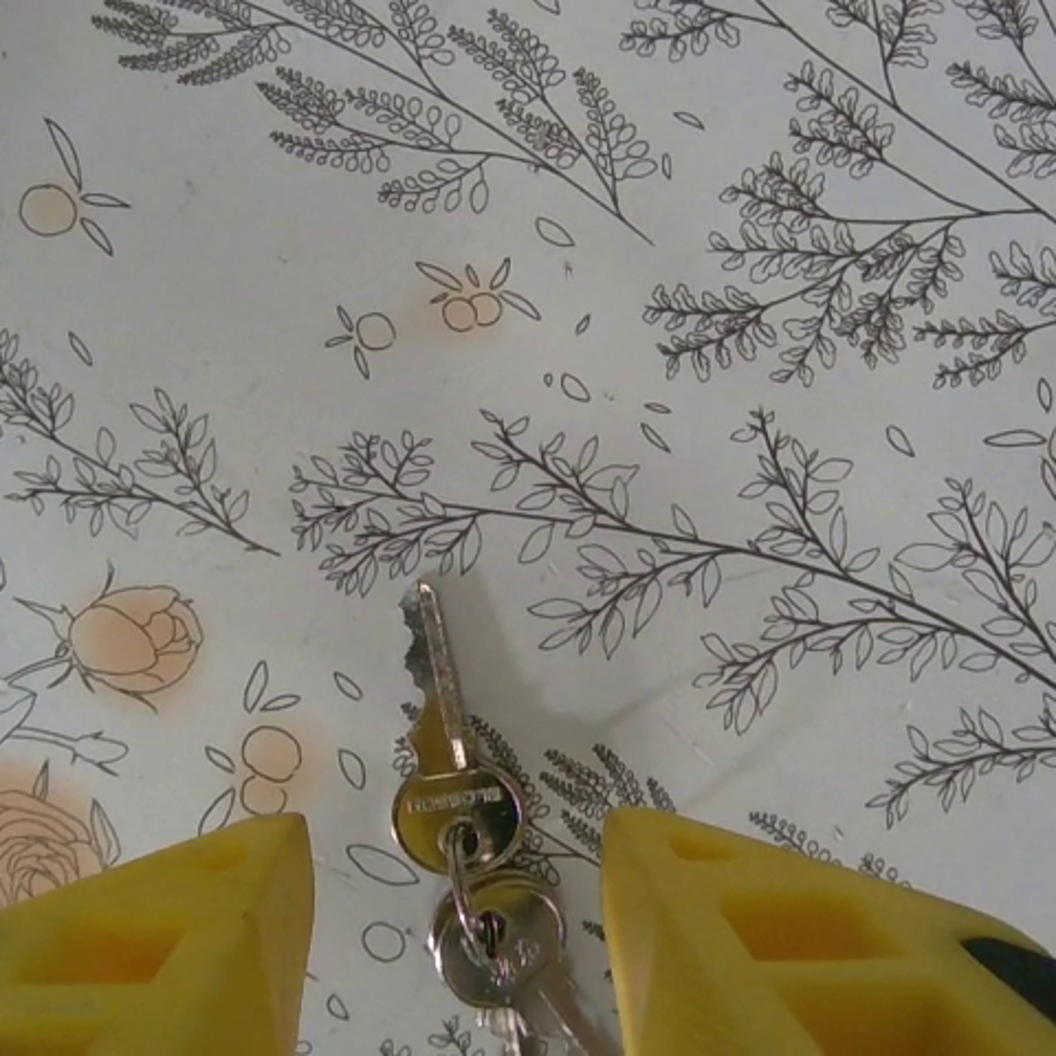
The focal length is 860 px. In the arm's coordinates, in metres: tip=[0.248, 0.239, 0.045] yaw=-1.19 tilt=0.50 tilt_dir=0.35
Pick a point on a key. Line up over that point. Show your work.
Key: at (522, 977)
Where the gripper would land: (453, 786)
Offset right in the picture ~ 0.009 m
Offset up in the picture ~ -0.028 m
Picture right, in the arm's axes = (cos(yaw), sin(yaw)) = (cos(-1.19), sin(-1.19)) = (0.372, -0.928)
Picture up, in the arm's axes = (-sin(yaw), cos(yaw)) = (0.928, 0.372)
Move = offset right * picture right + offset up * picture up = 0.009 * (0.372, -0.928) + (-0.028) * (0.928, 0.372) = (-0.023, -0.019) m
Goal = tip + move = (0.248, 0.239) + (-0.023, -0.019) = (0.225, 0.220) m
Distance to move = sqrt((-0.023)**2 + (-0.019)**2) = 0.030 m
Lined up before moving (within 0.02 m)? 0.030 >= 0.02, so no
